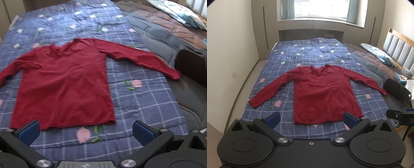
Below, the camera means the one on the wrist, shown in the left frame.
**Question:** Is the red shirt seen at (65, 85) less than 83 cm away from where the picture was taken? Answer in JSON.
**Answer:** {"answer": true}

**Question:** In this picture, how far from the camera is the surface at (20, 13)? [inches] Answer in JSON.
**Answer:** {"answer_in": 63.3}

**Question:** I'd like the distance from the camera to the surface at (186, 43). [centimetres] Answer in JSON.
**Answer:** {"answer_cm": 86.9}

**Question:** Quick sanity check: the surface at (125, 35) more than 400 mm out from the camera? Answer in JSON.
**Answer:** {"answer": true}

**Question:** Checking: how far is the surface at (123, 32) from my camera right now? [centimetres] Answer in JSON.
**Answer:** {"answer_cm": 84.1}

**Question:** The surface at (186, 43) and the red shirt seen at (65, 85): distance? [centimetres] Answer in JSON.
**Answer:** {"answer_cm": 84.8}

